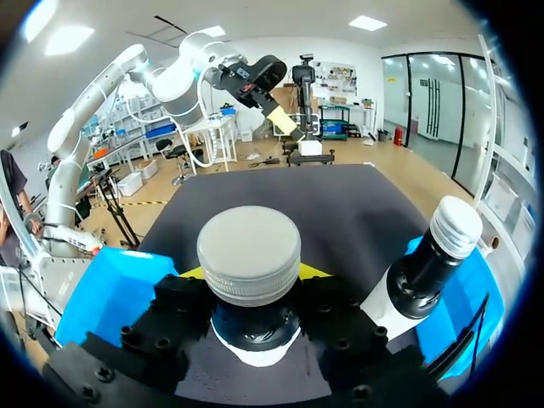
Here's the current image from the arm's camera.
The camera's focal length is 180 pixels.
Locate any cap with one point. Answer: x=248, y=253
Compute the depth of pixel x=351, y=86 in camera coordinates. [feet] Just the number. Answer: 11.0
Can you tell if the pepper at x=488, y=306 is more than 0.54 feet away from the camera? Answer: Not found.
